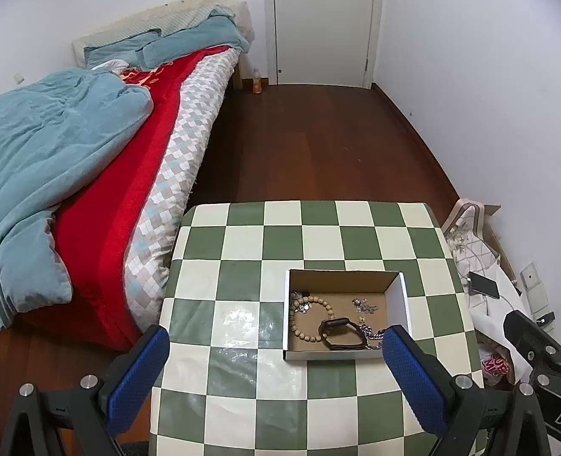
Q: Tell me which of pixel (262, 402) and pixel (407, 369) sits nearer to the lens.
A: Pixel (407, 369), I think.
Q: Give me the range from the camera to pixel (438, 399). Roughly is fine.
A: The camera is 57 millimeters from pixel (438, 399).
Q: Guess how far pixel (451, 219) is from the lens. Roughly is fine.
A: Depth: 737 millimeters.
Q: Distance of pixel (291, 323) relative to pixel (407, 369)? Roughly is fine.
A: Approximately 298 millimeters.
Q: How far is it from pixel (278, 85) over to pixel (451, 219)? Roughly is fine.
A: Straight line: 1802 millimeters.
